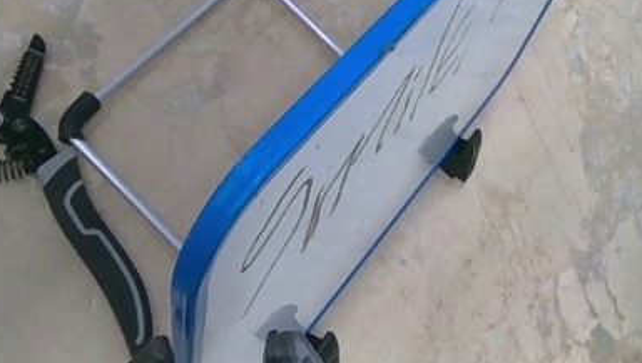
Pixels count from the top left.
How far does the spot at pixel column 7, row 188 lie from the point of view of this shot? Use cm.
approximately 30.8 cm

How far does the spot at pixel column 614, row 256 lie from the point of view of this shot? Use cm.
approximately 46.0 cm

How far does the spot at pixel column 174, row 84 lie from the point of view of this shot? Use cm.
approximately 36.2 cm

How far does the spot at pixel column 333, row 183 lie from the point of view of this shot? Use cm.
approximately 17.3 cm

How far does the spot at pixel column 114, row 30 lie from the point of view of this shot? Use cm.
approximately 35.8 cm

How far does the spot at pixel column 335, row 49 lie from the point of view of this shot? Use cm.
approximately 41.3 cm

